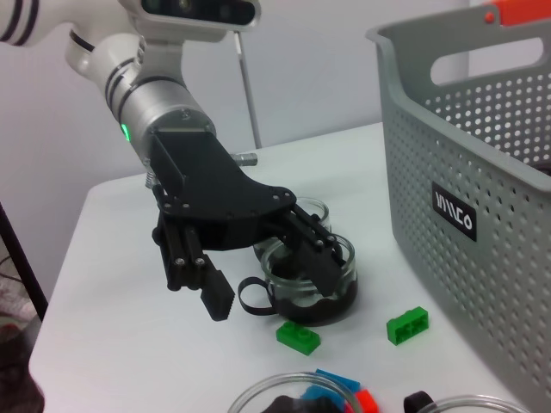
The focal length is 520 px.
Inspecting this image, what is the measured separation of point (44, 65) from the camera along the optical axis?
0.684 meters

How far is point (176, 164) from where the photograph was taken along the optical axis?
1.137 feet

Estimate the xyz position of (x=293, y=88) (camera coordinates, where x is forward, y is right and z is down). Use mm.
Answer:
(763, 18, -177)

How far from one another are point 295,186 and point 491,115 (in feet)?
0.786

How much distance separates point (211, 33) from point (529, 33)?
294mm

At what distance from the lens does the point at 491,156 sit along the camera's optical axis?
26.9 centimetres

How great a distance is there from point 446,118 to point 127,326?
0.348 metres

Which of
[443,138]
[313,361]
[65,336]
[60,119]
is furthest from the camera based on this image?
[60,119]

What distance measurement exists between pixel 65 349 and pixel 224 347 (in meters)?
0.138

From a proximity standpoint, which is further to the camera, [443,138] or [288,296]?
[288,296]

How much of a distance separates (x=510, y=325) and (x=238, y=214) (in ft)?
0.560

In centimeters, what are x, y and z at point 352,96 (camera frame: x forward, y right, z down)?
(78.9, 10.9, -17.0)

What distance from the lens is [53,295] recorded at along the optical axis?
0.515 m

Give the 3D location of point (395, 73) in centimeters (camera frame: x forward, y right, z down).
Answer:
(38.3, 8.4, -9.9)

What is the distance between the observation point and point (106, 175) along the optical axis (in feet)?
2.525

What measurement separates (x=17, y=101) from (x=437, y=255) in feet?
1.941

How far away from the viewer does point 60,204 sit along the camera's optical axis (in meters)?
0.778

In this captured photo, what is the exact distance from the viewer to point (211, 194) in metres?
0.332

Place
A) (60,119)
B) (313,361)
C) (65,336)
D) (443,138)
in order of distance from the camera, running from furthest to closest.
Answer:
1. (60,119)
2. (65,336)
3. (313,361)
4. (443,138)

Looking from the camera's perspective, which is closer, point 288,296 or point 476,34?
point 288,296

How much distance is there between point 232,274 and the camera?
496 millimetres

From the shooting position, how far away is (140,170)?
778 mm

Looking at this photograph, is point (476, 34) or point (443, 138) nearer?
point (443, 138)
